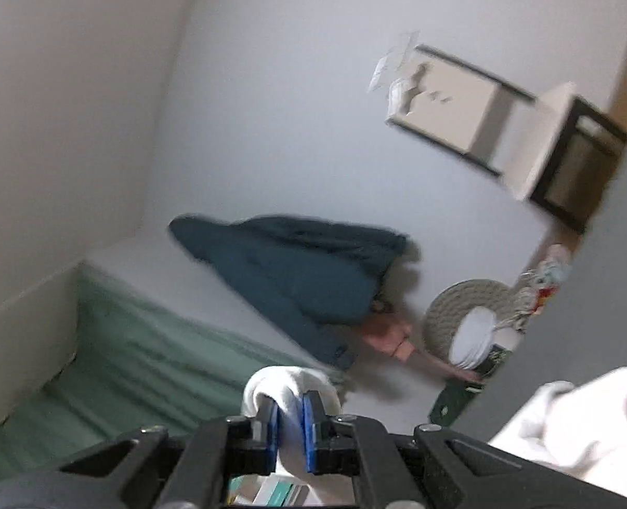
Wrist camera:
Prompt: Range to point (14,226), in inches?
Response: 43.4in

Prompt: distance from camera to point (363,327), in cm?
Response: 143.6cm

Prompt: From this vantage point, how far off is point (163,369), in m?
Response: 1.543m

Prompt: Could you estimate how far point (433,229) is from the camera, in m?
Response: 1.561m

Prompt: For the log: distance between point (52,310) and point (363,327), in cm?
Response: 134.8cm

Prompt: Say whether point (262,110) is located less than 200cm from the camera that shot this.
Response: Yes

